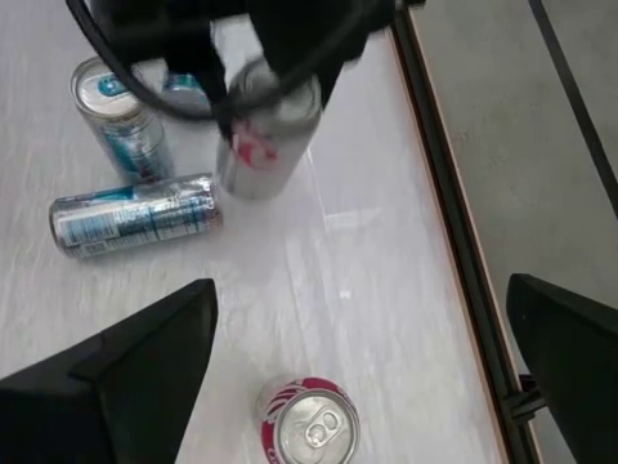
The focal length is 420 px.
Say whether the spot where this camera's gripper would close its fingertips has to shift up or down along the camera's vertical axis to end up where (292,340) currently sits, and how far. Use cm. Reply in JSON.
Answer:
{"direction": "down", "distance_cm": 8.3}

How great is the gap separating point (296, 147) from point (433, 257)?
21.8 centimetres

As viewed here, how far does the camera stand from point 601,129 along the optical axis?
1.532m

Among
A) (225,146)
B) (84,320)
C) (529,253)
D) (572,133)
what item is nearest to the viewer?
(225,146)

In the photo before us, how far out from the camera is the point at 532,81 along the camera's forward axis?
1545mm

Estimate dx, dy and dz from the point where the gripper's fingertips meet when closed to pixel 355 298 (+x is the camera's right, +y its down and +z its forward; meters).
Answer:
(0.033, 0.047, 0.303)

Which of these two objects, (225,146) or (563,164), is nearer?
(225,146)

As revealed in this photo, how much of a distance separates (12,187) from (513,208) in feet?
4.480

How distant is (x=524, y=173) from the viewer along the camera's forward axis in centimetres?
141.1

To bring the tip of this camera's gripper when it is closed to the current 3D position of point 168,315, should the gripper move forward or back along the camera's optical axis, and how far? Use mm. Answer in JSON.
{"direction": "back", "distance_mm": 28}

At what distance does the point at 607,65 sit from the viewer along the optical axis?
5.394ft

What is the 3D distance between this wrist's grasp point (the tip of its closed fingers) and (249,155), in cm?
21.4

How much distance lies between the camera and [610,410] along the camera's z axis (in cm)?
7.3

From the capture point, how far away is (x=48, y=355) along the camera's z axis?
13.94 inches

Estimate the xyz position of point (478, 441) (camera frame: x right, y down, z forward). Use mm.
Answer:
(162, 200, 390)

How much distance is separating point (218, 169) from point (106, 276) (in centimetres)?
14.1

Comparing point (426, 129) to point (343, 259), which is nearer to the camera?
point (343, 259)

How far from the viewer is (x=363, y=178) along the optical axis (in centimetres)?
45.3

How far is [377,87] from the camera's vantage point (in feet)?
1.615

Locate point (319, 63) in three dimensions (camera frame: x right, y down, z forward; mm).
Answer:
(5, -74, 183)

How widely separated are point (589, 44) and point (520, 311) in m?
2.073

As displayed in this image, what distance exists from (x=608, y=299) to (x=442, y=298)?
4.089 ft

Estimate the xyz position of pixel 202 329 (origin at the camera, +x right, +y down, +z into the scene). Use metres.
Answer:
(-0.024, 0.022, 0.094)

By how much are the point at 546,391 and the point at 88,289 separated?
0.377m

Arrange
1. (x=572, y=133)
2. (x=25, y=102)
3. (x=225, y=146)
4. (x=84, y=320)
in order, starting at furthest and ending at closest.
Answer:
(x=572, y=133) → (x=25, y=102) → (x=84, y=320) → (x=225, y=146)

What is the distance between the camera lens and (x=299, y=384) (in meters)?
0.284

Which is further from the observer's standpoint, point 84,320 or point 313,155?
point 313,155
